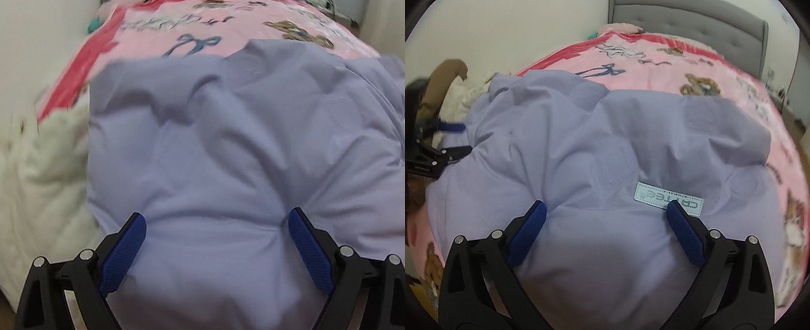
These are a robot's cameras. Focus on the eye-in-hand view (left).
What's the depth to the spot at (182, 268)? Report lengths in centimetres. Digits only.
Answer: 9.7
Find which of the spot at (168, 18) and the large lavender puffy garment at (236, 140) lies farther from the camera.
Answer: spot at (168, 18)
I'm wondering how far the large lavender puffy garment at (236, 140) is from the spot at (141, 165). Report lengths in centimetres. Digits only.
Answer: 6.6
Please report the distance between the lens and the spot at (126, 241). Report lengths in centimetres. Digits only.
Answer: 8.4
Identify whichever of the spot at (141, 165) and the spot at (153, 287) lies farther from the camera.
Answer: spot at (141, 165)
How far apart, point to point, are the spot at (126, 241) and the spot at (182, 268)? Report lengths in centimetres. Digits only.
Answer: 3.6
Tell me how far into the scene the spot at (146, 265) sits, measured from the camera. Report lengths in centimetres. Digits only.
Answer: 10.0
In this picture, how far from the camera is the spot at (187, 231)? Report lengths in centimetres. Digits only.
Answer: 11.0
